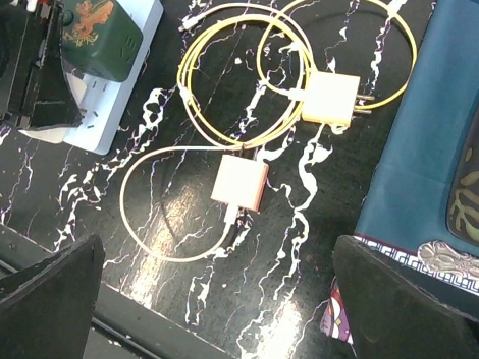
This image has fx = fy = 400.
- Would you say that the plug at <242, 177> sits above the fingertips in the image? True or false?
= true
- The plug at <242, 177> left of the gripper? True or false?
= false
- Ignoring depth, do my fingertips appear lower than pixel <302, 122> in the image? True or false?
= true
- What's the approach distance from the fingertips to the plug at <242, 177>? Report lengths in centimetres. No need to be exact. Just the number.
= 15
